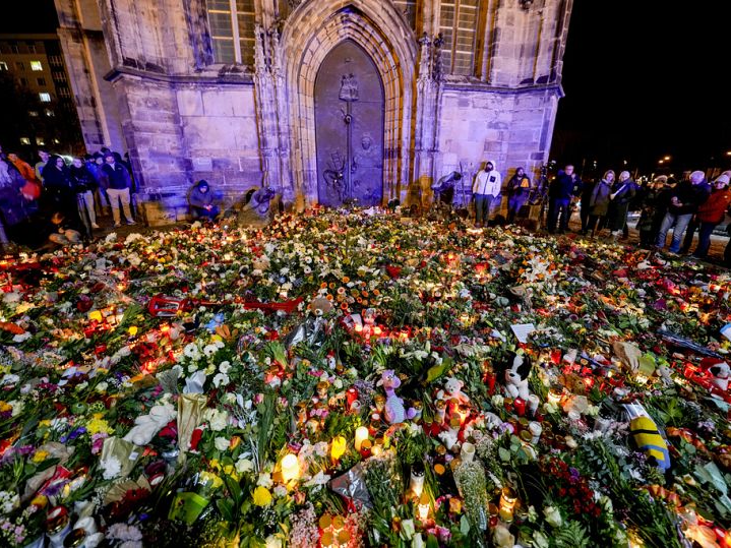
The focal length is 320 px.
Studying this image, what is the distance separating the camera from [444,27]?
1129cm

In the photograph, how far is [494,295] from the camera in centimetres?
512

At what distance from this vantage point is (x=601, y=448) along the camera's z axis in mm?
2583

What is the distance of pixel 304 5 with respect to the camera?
9522 millimetres

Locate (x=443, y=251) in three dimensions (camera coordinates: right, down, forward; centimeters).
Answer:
(173, -49, 707)

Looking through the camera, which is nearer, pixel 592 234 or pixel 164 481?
pixel 164 481

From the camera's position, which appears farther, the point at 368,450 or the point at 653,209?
the point at 653,209

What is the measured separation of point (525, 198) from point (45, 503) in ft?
40.4

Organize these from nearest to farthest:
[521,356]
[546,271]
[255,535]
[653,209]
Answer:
[255,535]
[521,356]
[546,271]
[653,209]

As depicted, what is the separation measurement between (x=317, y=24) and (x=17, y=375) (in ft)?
37.9

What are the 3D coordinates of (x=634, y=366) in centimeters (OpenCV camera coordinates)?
(293, 101, 351)

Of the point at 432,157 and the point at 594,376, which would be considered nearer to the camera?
the point at 594,376

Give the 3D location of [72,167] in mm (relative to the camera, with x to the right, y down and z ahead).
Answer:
(-7905, -2875, 8311)

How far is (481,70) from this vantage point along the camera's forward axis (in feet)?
38.1

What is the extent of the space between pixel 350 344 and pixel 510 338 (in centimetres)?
207

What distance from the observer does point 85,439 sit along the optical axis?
2513 millimetres

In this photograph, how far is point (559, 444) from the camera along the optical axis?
269 cm

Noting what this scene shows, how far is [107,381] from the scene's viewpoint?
314cm

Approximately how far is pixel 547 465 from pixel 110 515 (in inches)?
122

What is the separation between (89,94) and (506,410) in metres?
15.6

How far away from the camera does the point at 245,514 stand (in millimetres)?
2091

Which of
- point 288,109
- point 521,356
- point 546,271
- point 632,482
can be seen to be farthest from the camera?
point 288,109

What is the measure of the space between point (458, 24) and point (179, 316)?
1317 centimetres
